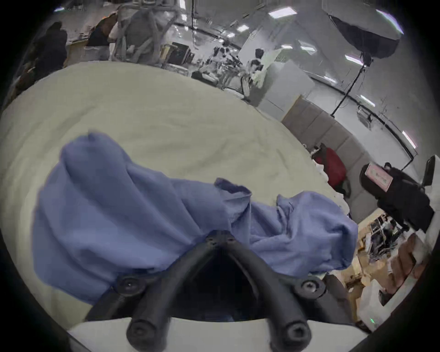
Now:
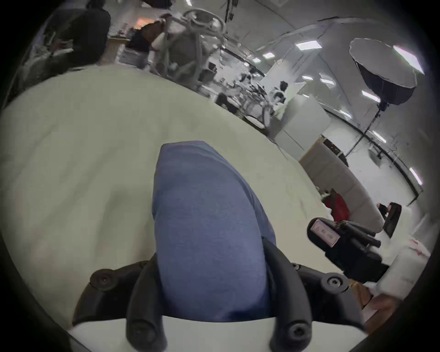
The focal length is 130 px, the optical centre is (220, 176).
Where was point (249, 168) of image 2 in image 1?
[195, 112]
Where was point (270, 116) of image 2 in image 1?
[249, 86]
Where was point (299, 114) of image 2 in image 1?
[280, 80]
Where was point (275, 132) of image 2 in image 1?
[257, 101]
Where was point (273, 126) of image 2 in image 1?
[254, 95]
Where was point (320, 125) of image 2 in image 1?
[304, 89]
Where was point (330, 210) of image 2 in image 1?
[322, 166]
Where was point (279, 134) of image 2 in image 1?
[261, 103]
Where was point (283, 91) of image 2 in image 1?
[259, 58]
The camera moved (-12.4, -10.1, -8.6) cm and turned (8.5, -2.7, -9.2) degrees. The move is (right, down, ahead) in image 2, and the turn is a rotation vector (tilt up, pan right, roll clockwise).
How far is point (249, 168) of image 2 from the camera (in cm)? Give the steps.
In image 1: (195, 112)
Lens distortion: too large to triangulate
Estimated depth ≈ 43.0 cm
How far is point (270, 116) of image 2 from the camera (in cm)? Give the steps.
In image 1: (249, 86)
Lens distortion: too large to triangulate
Estimated depth ≈ 283.2 cm
